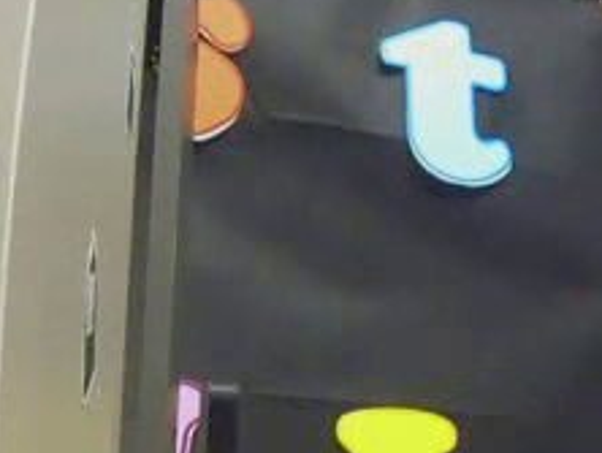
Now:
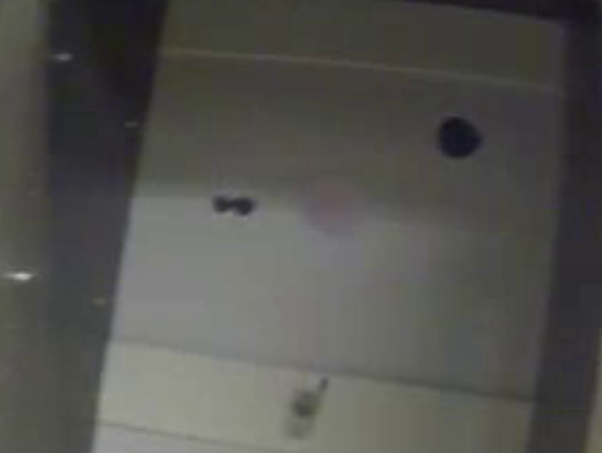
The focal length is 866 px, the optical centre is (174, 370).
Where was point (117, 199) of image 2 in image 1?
out of view
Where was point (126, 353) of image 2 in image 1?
out of view
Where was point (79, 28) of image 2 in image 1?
out of view
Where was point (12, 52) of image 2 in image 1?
out of view
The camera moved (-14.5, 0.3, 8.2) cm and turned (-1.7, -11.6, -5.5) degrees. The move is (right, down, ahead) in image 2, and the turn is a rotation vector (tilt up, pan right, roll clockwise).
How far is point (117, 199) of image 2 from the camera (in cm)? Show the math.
In image 1: out of view, so can't triangulate
Depth ≈ 66.2 cm
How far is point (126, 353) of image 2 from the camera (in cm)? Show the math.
In image 1: out of view, so can't triangulate
Depth ≈ 68.6 cm
